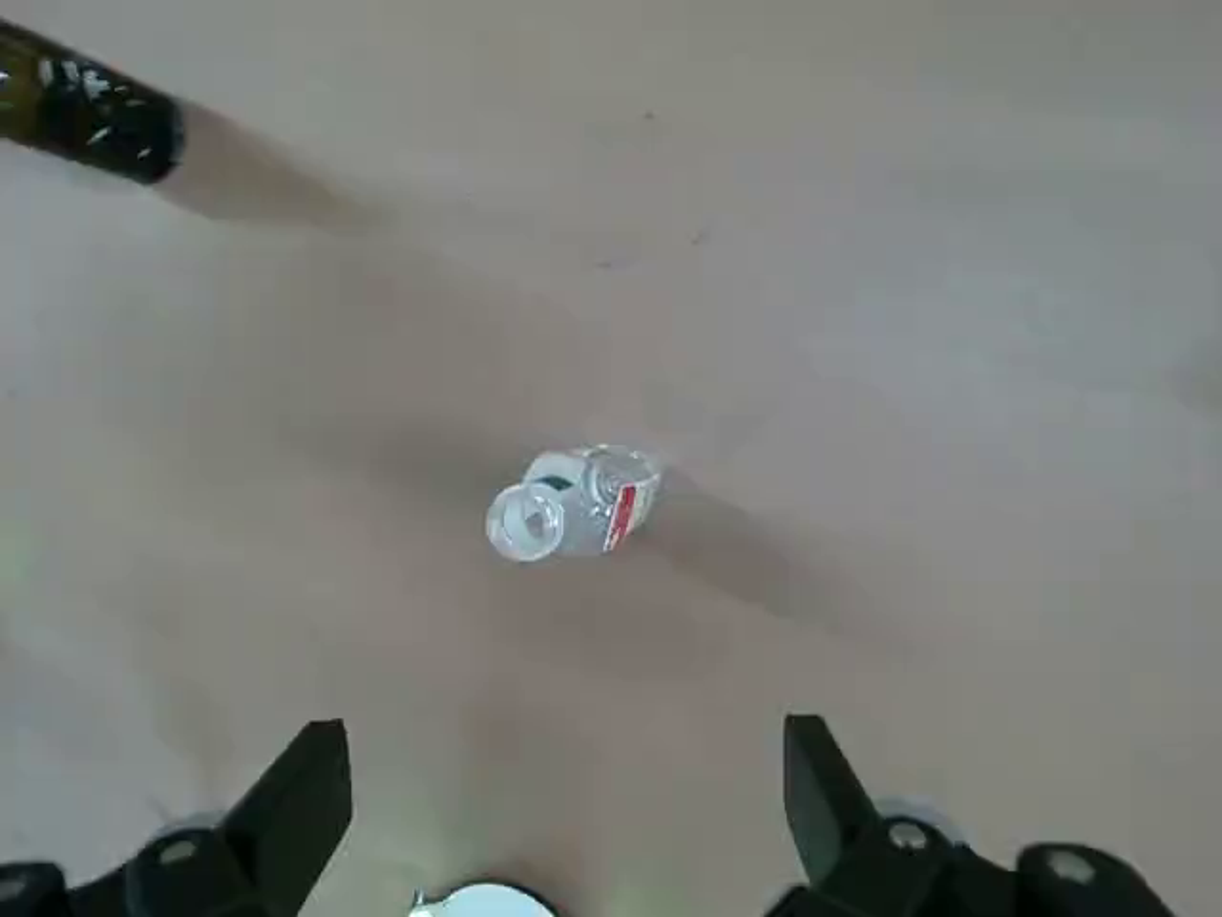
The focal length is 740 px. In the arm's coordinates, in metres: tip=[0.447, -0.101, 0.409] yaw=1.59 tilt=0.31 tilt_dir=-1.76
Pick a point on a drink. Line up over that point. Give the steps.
Drink: pixel (568, 505)
Spot straight below the gripper: (768, 507)
Error right in the picture ~ -0.092 m
Error up in the picture ~ 0.017 m
Picture right, in the arm's axes = (cos(yaw), sin(yaw)) = (cos(1.59), sin(1.59)) = (-0.019, 1.000)
Picture up, in the arm's axes = (-sin(yaw), cos(yaw)) = (-1.000, -0.019)
Move = error right * picture right + error up * picture up = -0.092 * (-0.019, 1.000) + 0.017 * (-1.000, -0.019) = (-0.015, -0.092) m
Target = tip + move = (0.447, -0.101) + (-0.015, -0.092) = (0.432, -0.193) m
Distance to move = sqrt((-0.015)**2 + (-0.092)**2) = 0.093 m
Already lined up (within 0.02 m)? 0.093 >= 0.02, so no
